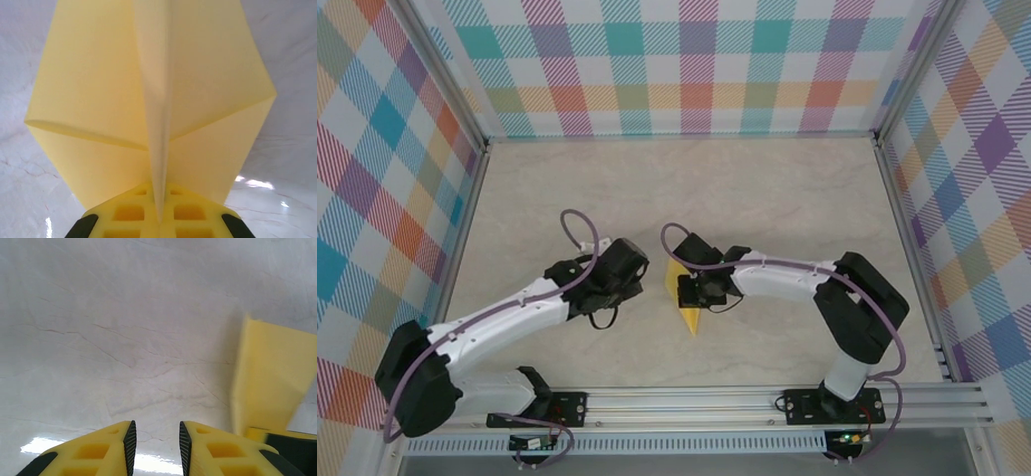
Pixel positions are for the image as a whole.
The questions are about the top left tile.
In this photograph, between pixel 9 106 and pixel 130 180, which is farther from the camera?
pixel 9 106

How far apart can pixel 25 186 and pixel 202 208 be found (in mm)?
158

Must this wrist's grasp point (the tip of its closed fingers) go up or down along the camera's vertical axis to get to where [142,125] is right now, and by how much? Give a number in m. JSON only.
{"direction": "up", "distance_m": 0.033}

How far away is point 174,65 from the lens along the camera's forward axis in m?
0.084

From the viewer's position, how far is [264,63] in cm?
8.6

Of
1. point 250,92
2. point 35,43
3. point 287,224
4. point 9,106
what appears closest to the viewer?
point 250,92

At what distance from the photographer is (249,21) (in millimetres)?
84

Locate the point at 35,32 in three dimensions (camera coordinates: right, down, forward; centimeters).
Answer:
(-7.5, -5.4, 12.0)

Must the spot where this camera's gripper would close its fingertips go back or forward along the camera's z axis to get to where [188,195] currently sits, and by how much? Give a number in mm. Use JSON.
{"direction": "back", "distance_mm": 18}

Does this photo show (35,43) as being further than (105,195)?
Yes

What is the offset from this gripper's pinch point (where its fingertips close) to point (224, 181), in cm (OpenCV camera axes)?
(3.2, -0.5, 0.3)

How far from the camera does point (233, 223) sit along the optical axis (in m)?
0.057

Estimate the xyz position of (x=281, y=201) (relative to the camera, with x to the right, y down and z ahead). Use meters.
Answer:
(0.064, 0.042, 0.098)

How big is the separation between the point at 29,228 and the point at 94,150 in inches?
5.71

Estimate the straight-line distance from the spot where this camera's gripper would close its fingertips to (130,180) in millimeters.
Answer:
15

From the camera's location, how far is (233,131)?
0.083 m

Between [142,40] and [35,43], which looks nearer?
[142,40]

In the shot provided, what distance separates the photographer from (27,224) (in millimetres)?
172

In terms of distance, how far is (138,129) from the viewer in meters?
0.087

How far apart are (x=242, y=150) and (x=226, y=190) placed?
2.7 cm

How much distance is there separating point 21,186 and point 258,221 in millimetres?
177

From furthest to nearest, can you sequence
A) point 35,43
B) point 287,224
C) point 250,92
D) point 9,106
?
point 9,106 > point 35,43 > point 287,224 > point 250,92

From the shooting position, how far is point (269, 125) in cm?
9.2

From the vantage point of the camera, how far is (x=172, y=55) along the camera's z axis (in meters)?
0.083

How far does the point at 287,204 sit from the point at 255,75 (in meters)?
0.069

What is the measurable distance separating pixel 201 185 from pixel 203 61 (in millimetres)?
57

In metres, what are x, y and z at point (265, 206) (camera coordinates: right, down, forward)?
(0.058, 0.045, 0.102)
